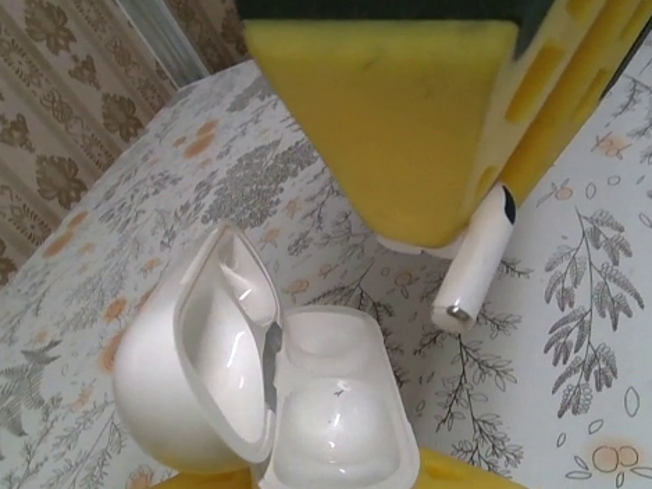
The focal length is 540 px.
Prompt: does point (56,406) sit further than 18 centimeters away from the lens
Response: Yes.

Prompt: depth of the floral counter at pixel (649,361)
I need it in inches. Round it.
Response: 7 inches.

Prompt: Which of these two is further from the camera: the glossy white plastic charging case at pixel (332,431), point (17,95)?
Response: Point (17,95).

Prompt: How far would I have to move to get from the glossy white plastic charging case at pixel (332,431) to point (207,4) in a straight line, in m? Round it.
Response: 0.82 meters.

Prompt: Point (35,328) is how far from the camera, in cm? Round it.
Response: 45 centimeters.

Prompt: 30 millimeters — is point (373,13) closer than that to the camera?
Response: No.

